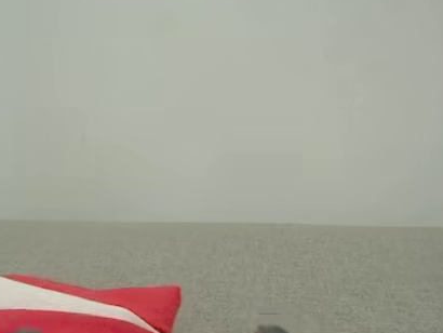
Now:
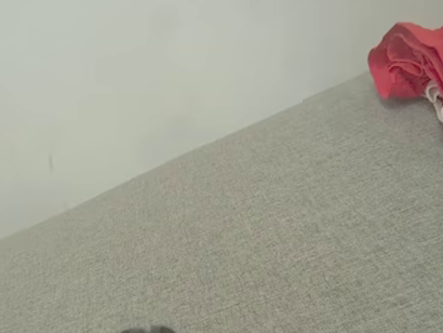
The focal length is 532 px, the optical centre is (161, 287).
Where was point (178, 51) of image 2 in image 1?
[297, 108]
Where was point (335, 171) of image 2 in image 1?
out of view
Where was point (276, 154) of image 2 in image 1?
[370, 291]
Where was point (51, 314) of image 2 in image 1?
out of view
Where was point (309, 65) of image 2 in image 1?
[418, 181]
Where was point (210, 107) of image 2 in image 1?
[301, 175]
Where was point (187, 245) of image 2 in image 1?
out of view
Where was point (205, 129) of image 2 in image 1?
[286, 194]
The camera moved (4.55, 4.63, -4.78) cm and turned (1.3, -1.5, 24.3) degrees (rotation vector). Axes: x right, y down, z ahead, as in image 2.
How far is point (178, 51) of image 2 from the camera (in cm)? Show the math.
Same point in image 1: (297, 108)
Lens distortion: small
With the camera's turn undone = (297, 108) rotated by (-1.3, 1.5, -24.3) degrees = (227, 77)
Parallax in x = 227 - 178 = 49 px
Pixels from centre = 227 - 161 = 66 px
Depth = (focal length × move right - pixels from centre × move ahead) / parallax = (532 × 4.55 - 66 × (-4.78)) / 49 = (2420.6 - (-315.48)) / 49 = 2736.08 / 49 = 55.8 cm
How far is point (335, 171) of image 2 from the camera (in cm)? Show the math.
Same point in image 1: out of view, so can't triangulate
Estimated depth ≈ 30.5 cm
